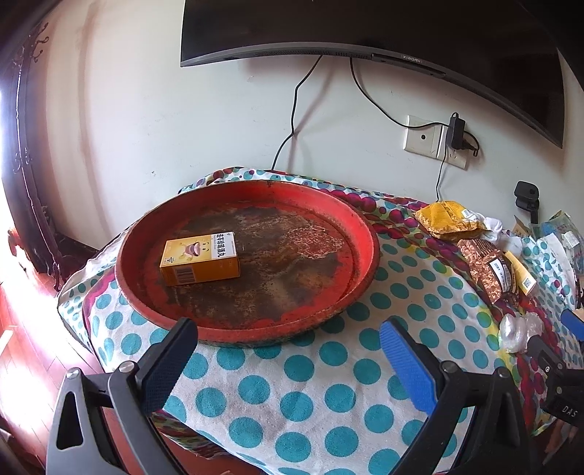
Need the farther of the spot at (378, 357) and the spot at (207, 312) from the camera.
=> The spot at (207, 312)
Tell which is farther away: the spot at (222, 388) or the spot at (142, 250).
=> The spot at (142, 250)
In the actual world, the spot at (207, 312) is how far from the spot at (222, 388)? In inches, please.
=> 3.1 inches
